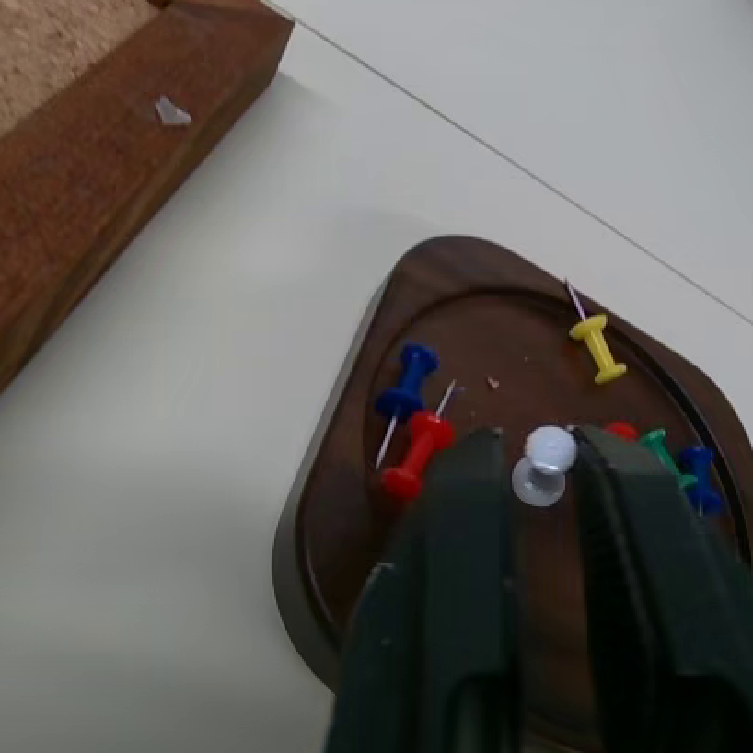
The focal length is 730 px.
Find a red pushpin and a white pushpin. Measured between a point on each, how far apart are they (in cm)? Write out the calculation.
Red pushpin: pixel (429, 433), depth: about 11.9 cm
White pushpin: pixel (549, 451), depth: about 10.7 cm
Offset across the image: about 1.8 cm
Depth offset = 11.9 - 10.7 = 1.2 cm
Distance = sqrt(offset across the image^2 + depth offset^2) = sqrt(1.8^2 + 1.2^2) = 2.2 cm
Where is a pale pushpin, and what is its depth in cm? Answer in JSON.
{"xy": [590, 330], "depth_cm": 15.6}
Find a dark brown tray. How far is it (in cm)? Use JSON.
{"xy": [496, 317], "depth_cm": 14.8}
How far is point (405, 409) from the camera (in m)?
0.121
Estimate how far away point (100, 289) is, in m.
0.112
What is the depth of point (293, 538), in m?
0.107
